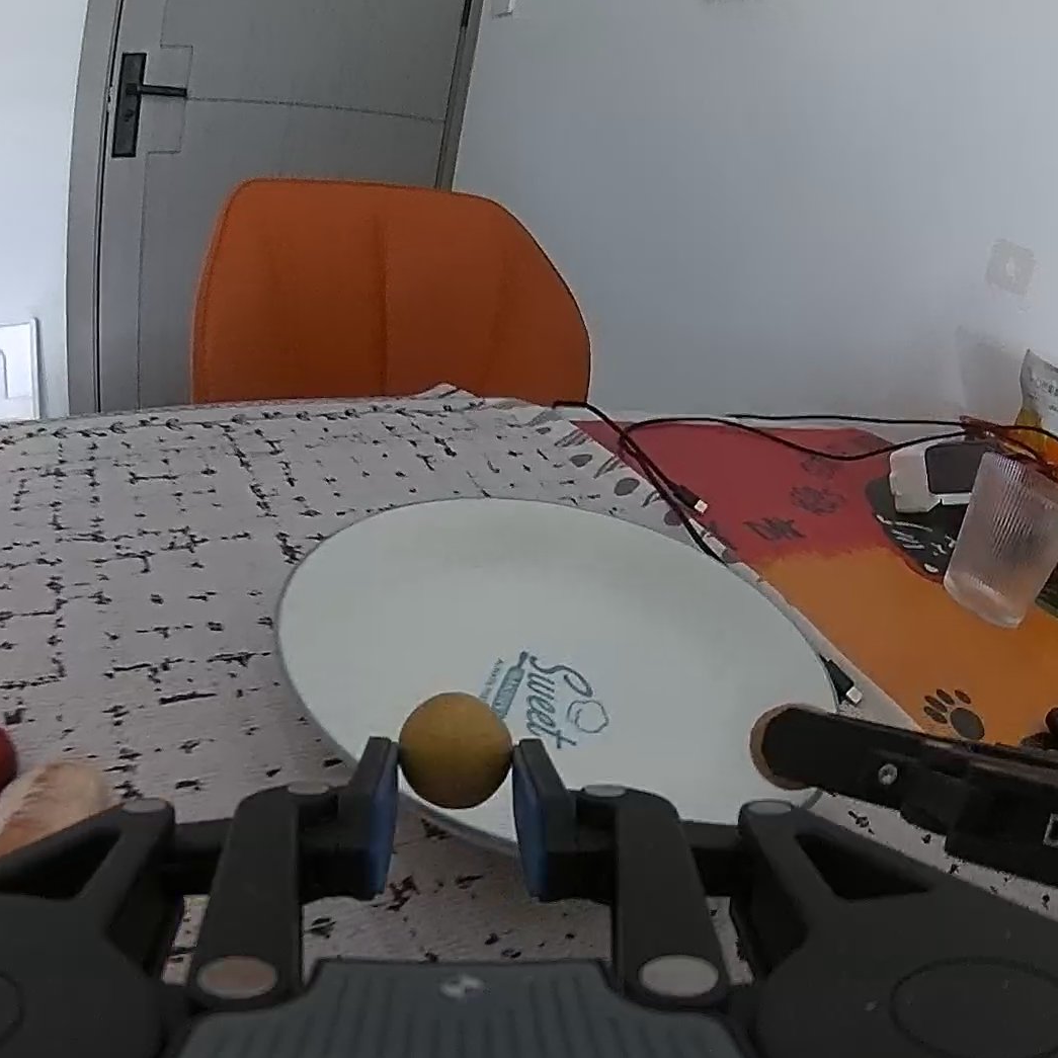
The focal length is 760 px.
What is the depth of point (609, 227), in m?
1.194
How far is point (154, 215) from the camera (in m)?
1.376
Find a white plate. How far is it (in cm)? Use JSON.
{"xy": [609, 644], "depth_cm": 31.5}
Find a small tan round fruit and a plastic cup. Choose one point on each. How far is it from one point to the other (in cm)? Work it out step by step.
Small tan round fruit: at (453, 740), depth ~ 14.0 cm
Plastic cup: at (1021, 520), depth ~ 38.8 cm
Offset in the image plane ~ 36.9 cm
Depth offset = 38.8 - 14.0 = 24.8 cm
Total distance = sqrt(offset in the image plane**2 + depth offset**2) = sqrt(36.9**2 + 24.8**2) = 44.5 cm
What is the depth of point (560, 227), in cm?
131.2
